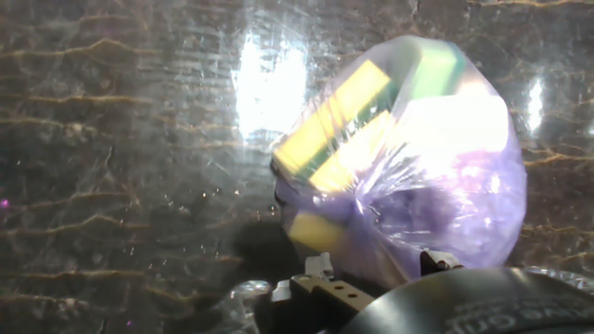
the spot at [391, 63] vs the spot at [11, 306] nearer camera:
the spot at [391, 63]
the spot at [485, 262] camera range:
0.273 metres
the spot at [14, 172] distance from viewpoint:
0.350 metres
